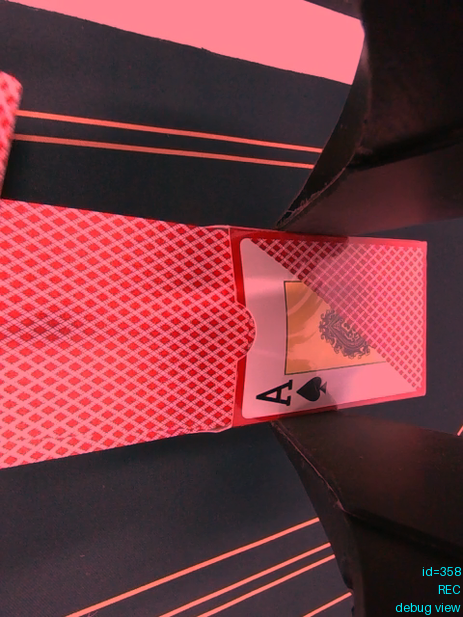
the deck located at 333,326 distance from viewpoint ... 5.2 in
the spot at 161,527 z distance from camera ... 5.2 in
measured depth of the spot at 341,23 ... 6.7 in
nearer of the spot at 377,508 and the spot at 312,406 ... the spot at 377,508
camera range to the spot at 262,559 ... 5.9 in
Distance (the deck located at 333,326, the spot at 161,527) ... 3.7 in
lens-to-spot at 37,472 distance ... 4.5 in
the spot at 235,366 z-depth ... 4.7 in
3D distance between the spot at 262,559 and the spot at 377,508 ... 4.0 in
